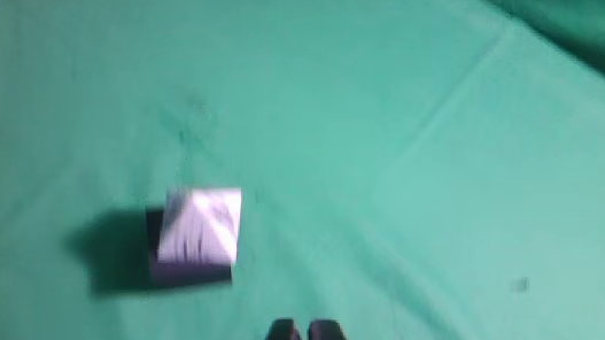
how far between the pyramid at (x=201, y=228) and the cube at (x=189, y=271)
I need it in mm. Digits only.

46

The cube at (x=189, y=271) width? I need it in mm. Digits only.

69

What's the distance to the pyramid at (x=201, y=228) from the camera position? I need it in mm. Digits only.

416

Set the gripper width for the pyramid at (x=201, y=228): how wide is it? I need it in mm. Digits only.

56

Depth reading at the cube at (x=189, y=271)? I need it in mm. Digits only.

442

